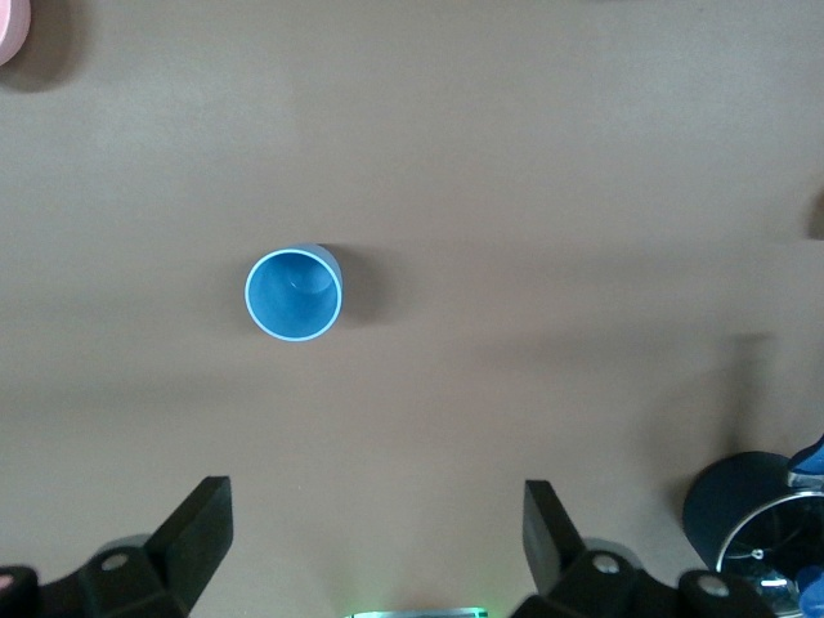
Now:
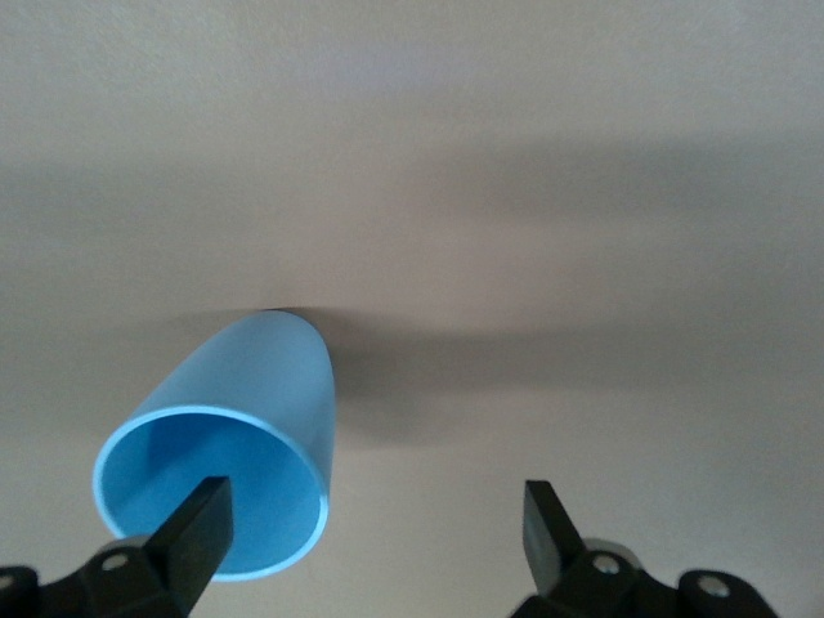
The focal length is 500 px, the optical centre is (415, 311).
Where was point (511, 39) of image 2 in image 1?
[414, 112]
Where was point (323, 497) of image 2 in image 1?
[339, 291]
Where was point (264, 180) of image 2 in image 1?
[306, 179]
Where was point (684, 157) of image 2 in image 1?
[499, 159]
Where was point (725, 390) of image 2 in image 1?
[546, 280]
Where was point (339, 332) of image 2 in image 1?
[342, 256]
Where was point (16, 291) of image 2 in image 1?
[180, 241]
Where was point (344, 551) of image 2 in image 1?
[348, 397]
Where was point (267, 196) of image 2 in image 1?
[307, 187]
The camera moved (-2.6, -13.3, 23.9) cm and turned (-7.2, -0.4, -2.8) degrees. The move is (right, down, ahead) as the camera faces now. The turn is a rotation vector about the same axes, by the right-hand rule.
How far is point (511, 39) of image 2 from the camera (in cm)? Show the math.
Same point in image 1: (414, 112)
Lens distortion: small
With the camera's turn undone = (414, 112) rotated by (7.2, 0.4, 2.8) degrees = (429, 35)
Disparity in x = 429 - 511 = -82 px
Pixels from centre = 429 - 415 = 14 px
Depth = (focal length * move right - pixels from centre * move ahead) / disparity = (500 * (-2.6) - 14 * 23.9) / (-82) = (-1300 - 334.6) / (-82) = -1634.6 / (-82) = 19.9 cm
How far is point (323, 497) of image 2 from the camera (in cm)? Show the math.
Same point in image 1: (339, 291)
Lens distortion: small
With the camera's turn undone = (339, 291) rotated by (7.2, 0.4, 2.8) degrees = (344, 224)
Disparity in y = 224 - 497 = -273 px
Pixels from centre = 224 - 311 = -87 px
Depth = (focal length * move down - pixels from centre * move ahead) / disparity = (500 * (-13.3) - (-87) * 23.9) / (-273) = (-6650 - (-2079.3)) / (-273) = -4570.7 / (-273) = 16.7 cm
